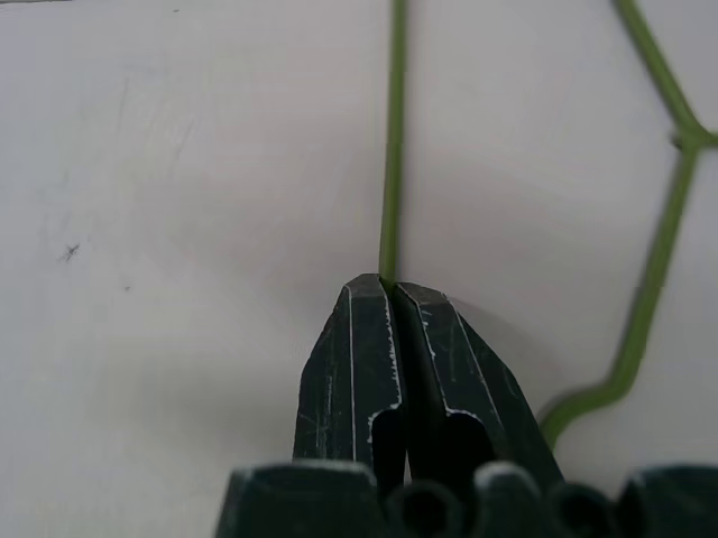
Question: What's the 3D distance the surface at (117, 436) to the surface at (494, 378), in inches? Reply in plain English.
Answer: Between the surface at (117, 436) and the surface at (494, 378), the distance is 3.3 inches.

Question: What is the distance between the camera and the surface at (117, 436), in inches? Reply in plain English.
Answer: The range from the camera to the surface at (117, 436) is 3.9 inches.

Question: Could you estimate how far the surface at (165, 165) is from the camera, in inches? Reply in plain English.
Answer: The surface at (165, 165) sits 4.7 inches from the camera.

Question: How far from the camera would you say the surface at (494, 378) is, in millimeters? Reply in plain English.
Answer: From the lens, the surface at (494, 378) is about 65 millimeters away.

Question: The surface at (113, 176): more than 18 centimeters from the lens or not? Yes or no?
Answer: No

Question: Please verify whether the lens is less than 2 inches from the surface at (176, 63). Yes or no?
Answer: No

